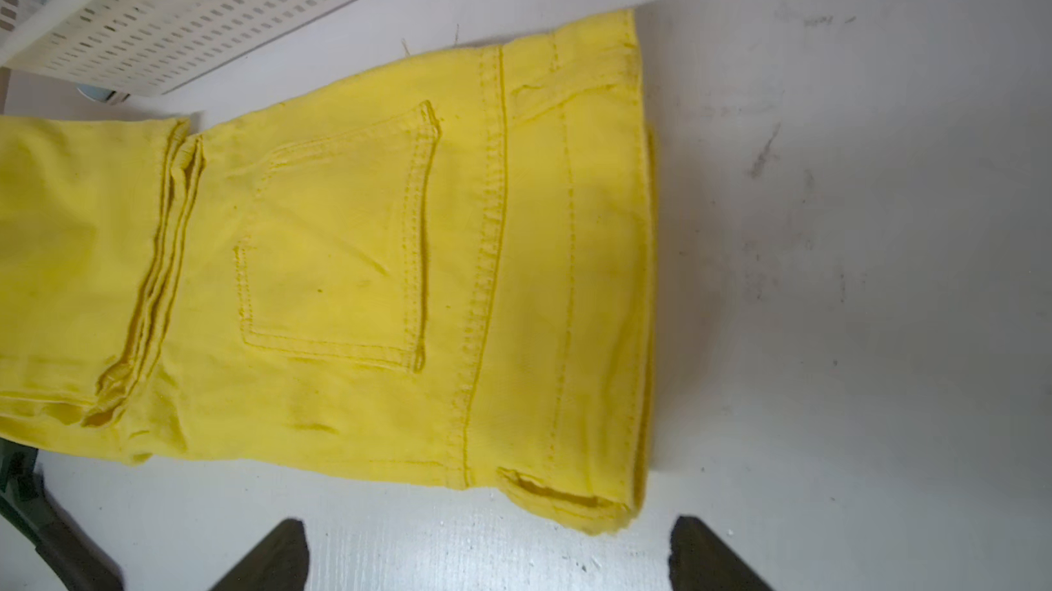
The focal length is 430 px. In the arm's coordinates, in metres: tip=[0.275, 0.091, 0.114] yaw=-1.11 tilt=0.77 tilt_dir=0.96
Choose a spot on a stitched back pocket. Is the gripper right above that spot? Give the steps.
Stitched back pocket: at (328, 251)
Going straight down, the gripper lands at: (564, 476)
Offset right in the image ≈ -0.119 m
Offset up in the image ≈ 0.095 m
Image right, in the arm's axes = (cos(yaw), sin(yaw)) = (cos(-1.11), sin(-1.11)) = (0.445, -0.896)
Image up, in the arm's axes = (-sin(yaw), cos(yaw)) = (0.896, 0.445)
Move = offset right * image right + offset up * image up = -0.119 * (0.445, -0.896) + 0.095 * (0.896, 0.445) = (0.032, 0.149) m
New position = tip + move = (0.275, 0.091) + (0.032, 0.149) = (0.307, 0.240) m
Length of the move = sqrt(0.032^2 + 0.149^2) = 0.152 m
Lined up (within 0.02 m)? 0.152 >= 0.02, so no
